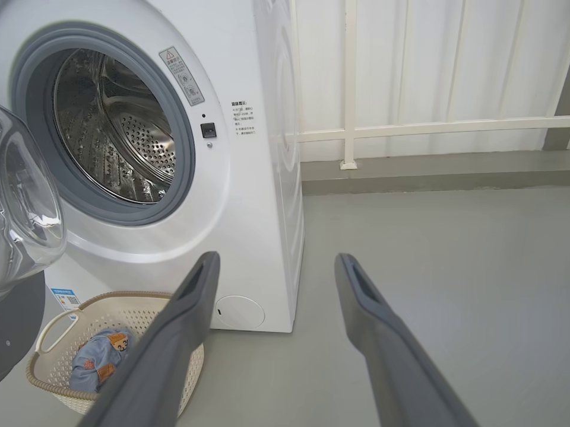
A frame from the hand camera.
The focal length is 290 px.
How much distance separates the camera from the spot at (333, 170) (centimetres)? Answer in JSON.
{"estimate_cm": 122.5}
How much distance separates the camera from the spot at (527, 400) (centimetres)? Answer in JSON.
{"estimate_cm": 46.4}
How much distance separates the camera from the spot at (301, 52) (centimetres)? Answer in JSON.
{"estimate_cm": 107.7}
